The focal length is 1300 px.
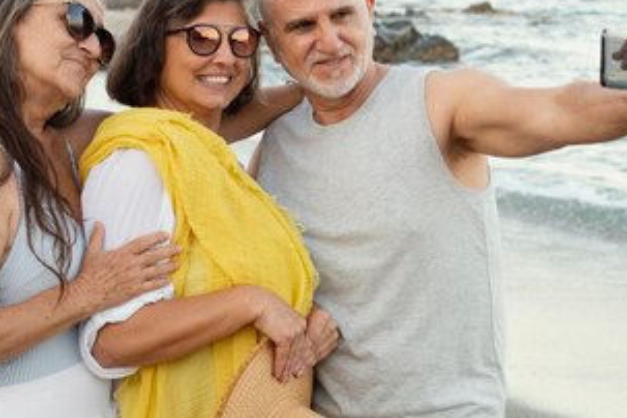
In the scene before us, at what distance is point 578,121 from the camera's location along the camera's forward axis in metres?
2.65

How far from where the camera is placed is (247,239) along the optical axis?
274 cm

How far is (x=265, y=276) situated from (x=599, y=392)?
444cm

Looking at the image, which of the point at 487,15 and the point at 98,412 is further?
the point at 487,15

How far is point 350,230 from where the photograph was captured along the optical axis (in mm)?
2945

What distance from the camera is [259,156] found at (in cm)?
326

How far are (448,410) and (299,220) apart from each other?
1.80 feet

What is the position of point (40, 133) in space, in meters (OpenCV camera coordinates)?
(-0.59, -0.17, 2.88)

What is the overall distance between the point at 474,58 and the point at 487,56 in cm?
42

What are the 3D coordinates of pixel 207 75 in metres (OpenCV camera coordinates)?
(-0.24, -0.30, 2.99)

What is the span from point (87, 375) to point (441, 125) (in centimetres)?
93

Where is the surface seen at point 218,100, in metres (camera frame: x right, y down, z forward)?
(-0.22, -0.25, 3.00)

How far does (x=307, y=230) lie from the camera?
3.01 m

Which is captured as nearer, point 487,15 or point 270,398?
point 270,398

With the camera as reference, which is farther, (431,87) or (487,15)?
(487,15)

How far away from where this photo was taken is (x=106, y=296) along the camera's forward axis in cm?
262

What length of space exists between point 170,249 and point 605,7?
150ft

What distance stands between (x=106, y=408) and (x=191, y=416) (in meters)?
0.21

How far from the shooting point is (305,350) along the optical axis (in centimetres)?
279

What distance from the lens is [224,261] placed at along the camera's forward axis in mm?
2699

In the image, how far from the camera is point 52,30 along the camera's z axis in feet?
9.24
